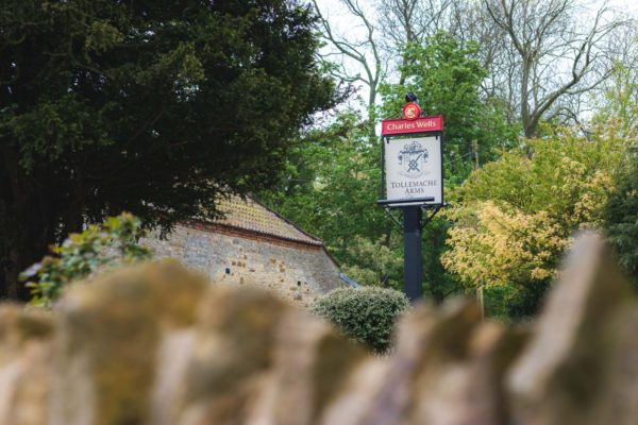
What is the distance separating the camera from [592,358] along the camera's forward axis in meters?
1.33

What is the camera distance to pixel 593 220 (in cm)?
2252

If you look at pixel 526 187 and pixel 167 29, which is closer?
pixel 167 29

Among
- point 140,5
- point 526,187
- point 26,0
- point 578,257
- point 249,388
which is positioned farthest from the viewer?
point 526,187

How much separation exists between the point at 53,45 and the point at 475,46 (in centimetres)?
2307

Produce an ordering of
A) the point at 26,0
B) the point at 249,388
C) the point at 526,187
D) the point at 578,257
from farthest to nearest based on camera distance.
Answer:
the point at 526,187, the point at 26,0, the point at 249,388, the point at 578,257

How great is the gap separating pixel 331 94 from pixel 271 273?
1139 centimetres

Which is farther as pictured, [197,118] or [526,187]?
[526,187]

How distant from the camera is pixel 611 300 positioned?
1355 millimetres

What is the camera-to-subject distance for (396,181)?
22.1 meters

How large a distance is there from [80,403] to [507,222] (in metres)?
22.3

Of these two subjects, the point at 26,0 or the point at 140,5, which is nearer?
the point at 26,0

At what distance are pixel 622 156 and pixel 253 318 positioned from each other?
22.5 m

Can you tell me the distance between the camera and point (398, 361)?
5.07 feet

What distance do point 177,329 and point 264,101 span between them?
42.7 feet

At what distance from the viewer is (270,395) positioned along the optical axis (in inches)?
66.8

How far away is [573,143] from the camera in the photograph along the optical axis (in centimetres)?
2470

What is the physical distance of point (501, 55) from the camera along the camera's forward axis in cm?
3638

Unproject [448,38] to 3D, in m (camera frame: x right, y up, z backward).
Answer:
(4.77, 6.42, -34.91)

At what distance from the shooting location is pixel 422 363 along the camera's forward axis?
153 centimetres

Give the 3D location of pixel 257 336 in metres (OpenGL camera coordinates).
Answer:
(-0.11, -0.23, -1.73)

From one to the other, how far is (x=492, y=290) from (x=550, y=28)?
32.0 feet

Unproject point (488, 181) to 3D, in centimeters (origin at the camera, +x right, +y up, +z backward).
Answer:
(477, 88, -2658)
